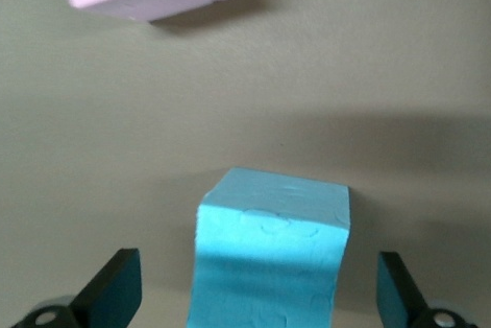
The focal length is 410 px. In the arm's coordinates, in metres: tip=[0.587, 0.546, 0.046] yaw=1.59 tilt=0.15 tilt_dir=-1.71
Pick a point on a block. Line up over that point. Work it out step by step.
Block: pixel (271, 231)
Going straight down, the gripper lands at: (262, 260)
Error right in the image ≈ 0.004 m
Error up in the image ≈ 0.012 m
Image right, in the arm's axes = (cos(yaw), sin(yaw)) = (cos(1.59), sin(1.59)) = (-0.019, 1.000)
Image up, in the arm's axes = (-sin(yaw), cos(yaw)) = (-1.000, -0.019)
Move = error right · image right + error up · image up = 0.004 · (-0.019, 1.000) + 0.012 · (-1.000, -0.019) = (-0.012, 0.004) m
Target = tip + move = (0.587, 0.546) + (-0.012, 0.004) = (0.575, 0.550) m
Distance to move = √((-0.012)² + 0.004²) = 0.013 m
Already lined up (within 0.02 m)? 0.013 < 0.02, so yes
